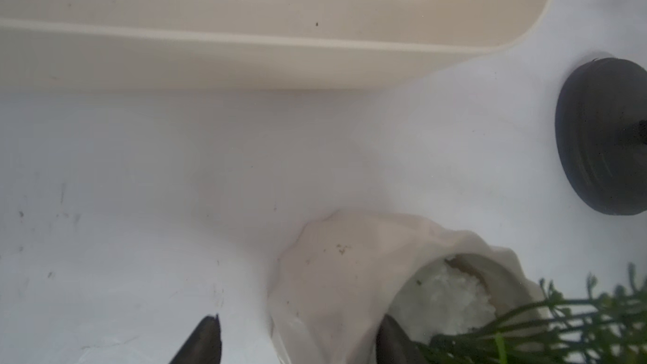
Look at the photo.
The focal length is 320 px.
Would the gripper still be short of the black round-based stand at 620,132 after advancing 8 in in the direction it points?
Nope

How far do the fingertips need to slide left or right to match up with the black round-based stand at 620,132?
230 mm to the right to line up with the black round-based stand at 620,132.

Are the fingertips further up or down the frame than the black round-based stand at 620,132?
In the frame, the fingertips appear further down.

